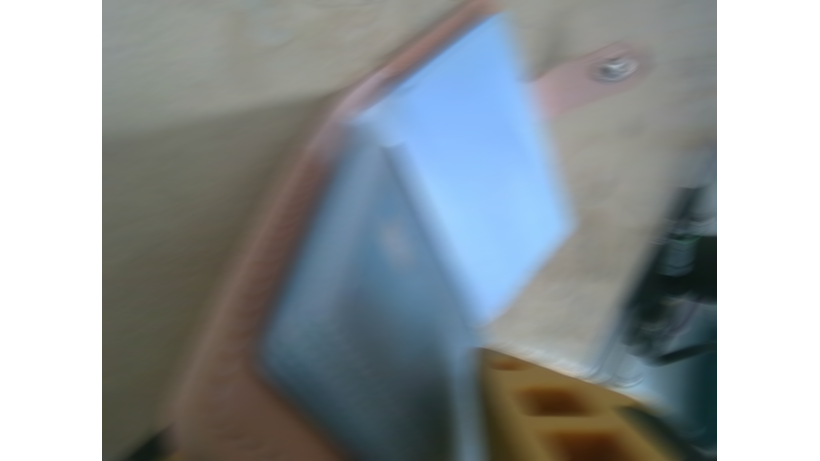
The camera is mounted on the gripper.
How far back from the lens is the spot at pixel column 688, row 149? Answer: 15.0 inches.
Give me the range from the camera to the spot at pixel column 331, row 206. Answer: Close to 2.8 inches.
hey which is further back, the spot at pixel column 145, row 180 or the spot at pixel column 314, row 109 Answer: The spot at pixel column 314, row 109, by depth.
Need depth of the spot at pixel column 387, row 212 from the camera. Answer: 3.3 inches.
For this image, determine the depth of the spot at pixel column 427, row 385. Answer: About 3.1 inches from the camera.
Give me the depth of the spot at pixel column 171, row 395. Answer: 3.1 inches.
